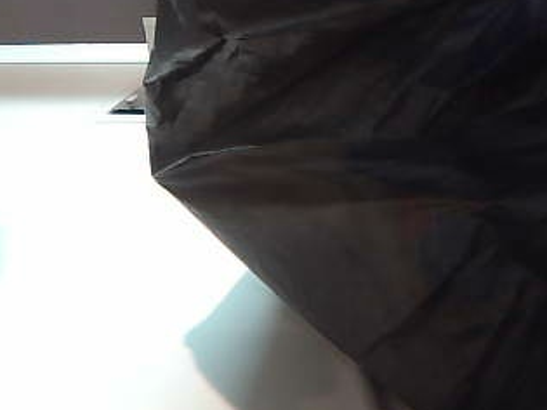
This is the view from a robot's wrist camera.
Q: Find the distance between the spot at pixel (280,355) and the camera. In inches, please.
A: 14.2 inches
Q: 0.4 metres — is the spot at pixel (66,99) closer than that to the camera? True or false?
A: False
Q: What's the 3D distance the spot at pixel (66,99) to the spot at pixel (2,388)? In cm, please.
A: 41.5 centimetres
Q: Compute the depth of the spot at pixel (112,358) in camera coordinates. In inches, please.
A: 14.8 inches
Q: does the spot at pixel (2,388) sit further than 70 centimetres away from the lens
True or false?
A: False
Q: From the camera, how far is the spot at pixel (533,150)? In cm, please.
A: 21.7 centimetres
